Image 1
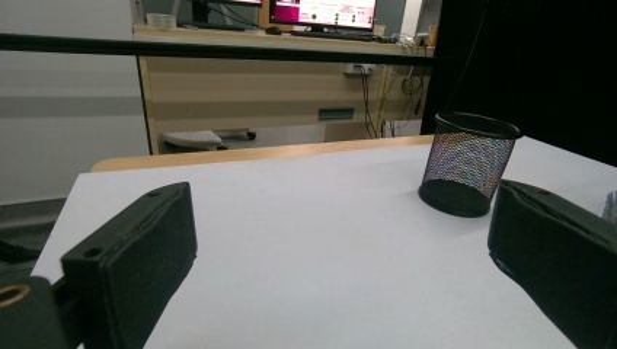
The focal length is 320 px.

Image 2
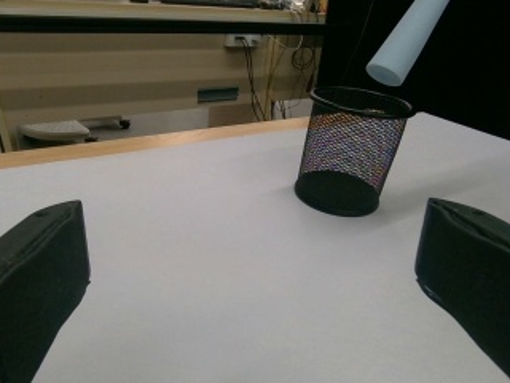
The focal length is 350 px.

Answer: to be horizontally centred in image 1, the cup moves left.
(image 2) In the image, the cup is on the right.
